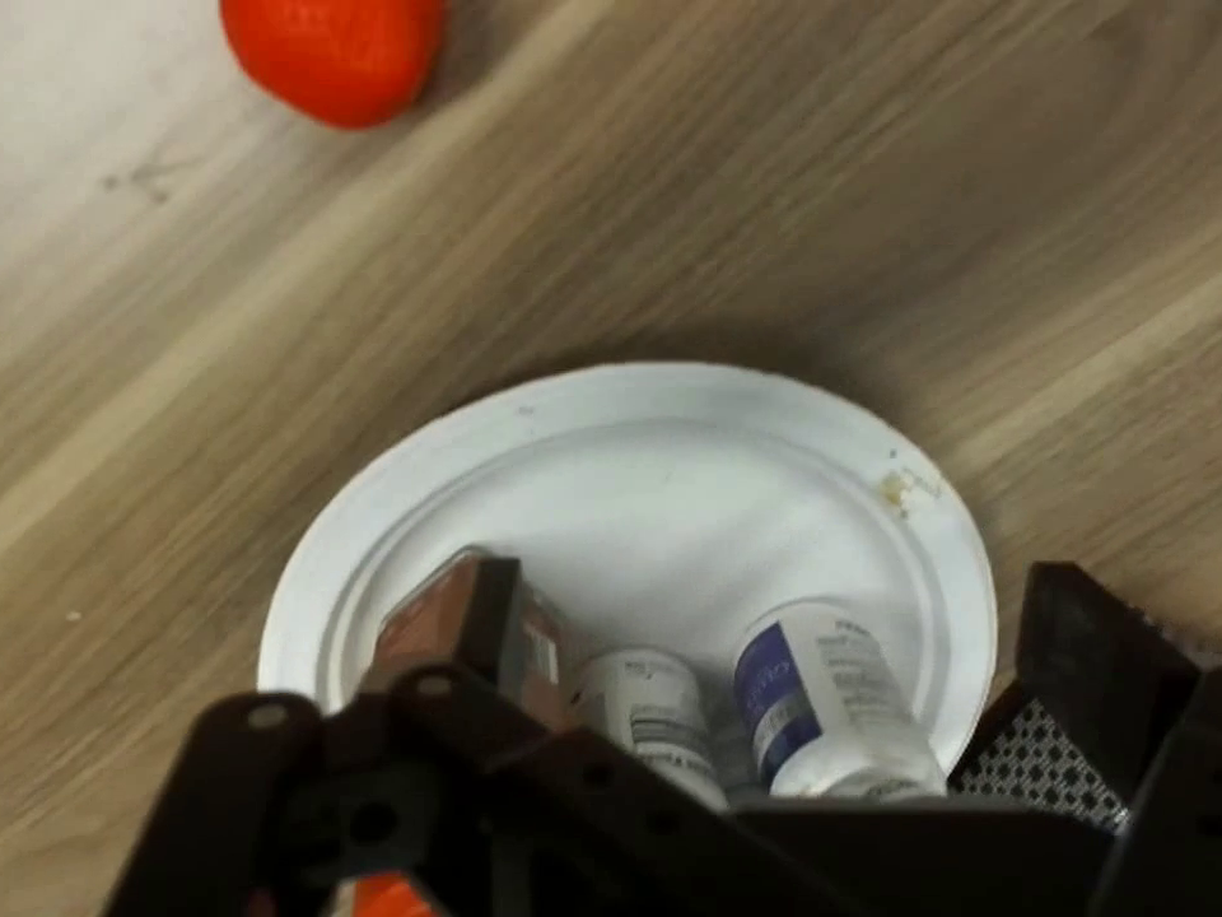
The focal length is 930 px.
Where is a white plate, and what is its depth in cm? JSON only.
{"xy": [699, 494], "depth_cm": 26.9}
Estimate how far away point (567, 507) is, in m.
0.268
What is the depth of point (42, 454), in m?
0.253
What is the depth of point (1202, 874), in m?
0.077
